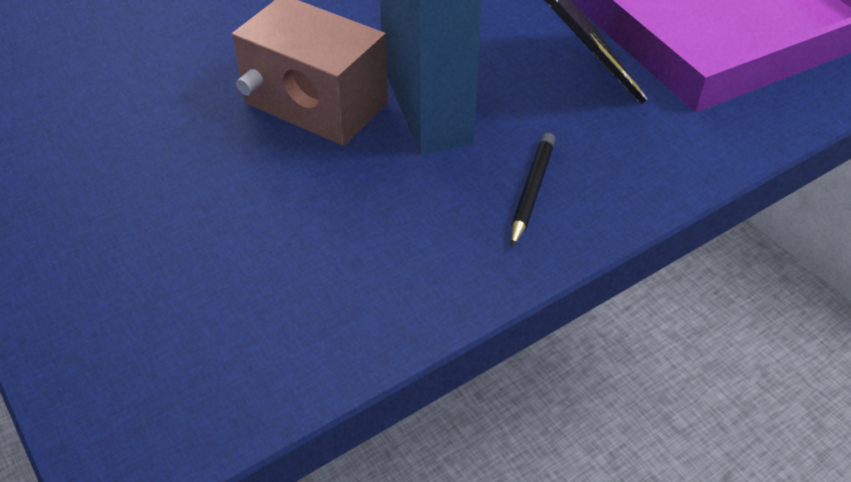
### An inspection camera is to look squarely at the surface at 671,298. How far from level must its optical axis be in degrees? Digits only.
90

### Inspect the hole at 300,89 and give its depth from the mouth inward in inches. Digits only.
0.3

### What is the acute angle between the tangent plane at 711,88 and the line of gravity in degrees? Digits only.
0

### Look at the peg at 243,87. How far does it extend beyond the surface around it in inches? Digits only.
0.4

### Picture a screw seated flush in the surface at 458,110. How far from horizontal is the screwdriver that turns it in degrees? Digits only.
0

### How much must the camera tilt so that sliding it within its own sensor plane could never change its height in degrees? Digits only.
42

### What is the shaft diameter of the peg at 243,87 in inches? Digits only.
0.4

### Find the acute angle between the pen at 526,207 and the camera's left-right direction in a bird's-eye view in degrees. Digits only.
72

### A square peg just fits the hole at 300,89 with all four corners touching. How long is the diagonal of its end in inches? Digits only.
1.0

